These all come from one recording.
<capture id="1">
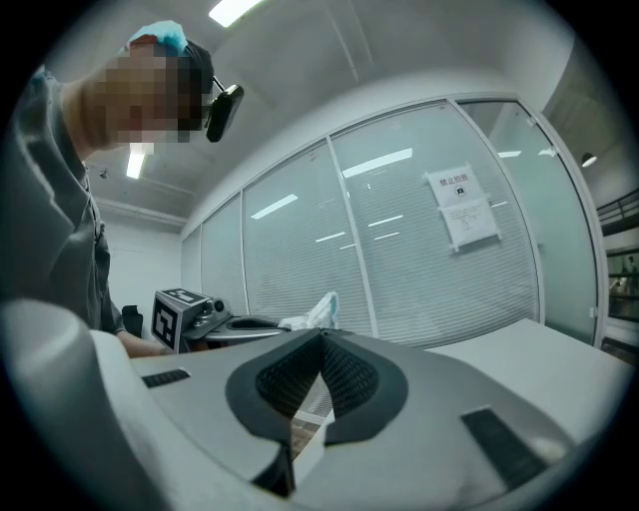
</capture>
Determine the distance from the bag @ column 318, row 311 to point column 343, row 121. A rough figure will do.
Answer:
Around 1526 millimetres, point to point.
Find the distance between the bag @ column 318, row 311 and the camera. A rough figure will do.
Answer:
Roughly 193 millimetres.
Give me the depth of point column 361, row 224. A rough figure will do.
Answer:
Roughly 939 millimetres from the viewpoint.
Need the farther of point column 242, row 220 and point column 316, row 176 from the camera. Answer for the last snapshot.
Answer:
Point column 242, row 220 sits farther back.
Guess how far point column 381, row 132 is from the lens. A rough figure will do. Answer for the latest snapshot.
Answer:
932 millimetres.
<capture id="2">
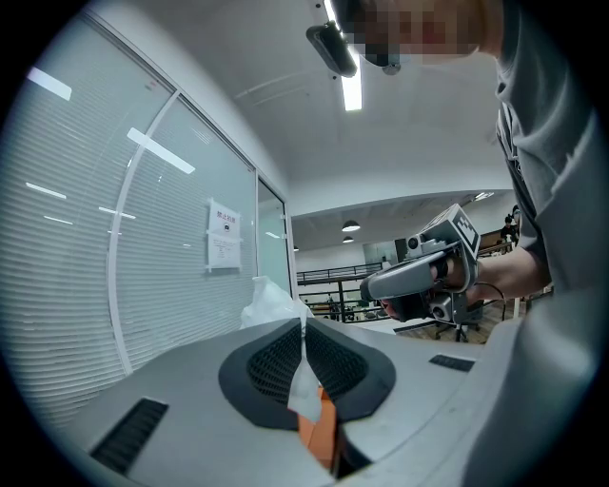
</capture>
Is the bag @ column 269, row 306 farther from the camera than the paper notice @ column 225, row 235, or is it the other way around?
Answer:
the paper notice
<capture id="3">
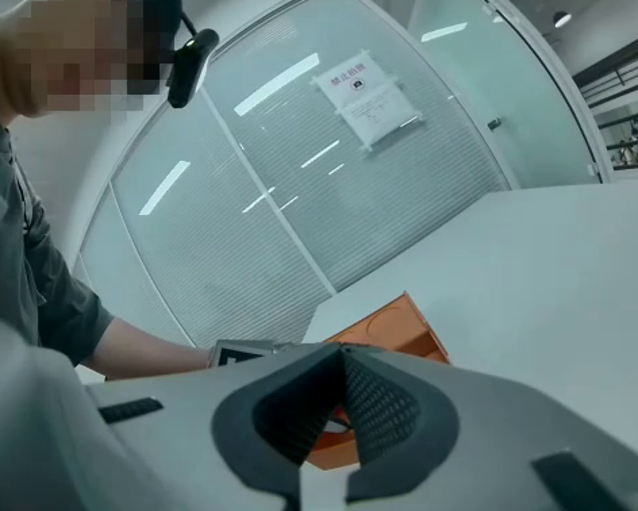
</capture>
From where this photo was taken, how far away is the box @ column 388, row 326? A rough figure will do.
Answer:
Around 369 millimetres.
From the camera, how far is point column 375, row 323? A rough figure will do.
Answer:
Maybe 408 millimetres.
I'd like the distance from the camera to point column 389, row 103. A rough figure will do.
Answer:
Somewhere near 810 millimetres.
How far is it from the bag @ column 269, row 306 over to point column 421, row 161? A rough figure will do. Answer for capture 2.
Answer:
roughly 3400 millimetres
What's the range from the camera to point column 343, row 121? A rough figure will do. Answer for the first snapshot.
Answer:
1070 millimetres, roughly.
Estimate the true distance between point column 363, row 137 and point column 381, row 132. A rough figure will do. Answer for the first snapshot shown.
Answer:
Estimated: 146 millimetres.
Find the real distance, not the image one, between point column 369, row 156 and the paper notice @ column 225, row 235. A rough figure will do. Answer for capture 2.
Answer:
~2775 millimetres
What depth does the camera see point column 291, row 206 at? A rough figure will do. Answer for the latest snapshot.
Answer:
1013 millimetres from the camera.
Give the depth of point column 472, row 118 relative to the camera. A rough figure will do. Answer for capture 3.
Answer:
It's 734 millimetres away.
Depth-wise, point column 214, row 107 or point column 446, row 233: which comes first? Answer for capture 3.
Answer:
Pretty sure it's point column 446, row 233.
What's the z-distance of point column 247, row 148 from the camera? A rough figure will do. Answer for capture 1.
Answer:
That's 1676 millimetres.
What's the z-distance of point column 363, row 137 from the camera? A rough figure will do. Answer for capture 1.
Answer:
Estimated at 994 millimetres.
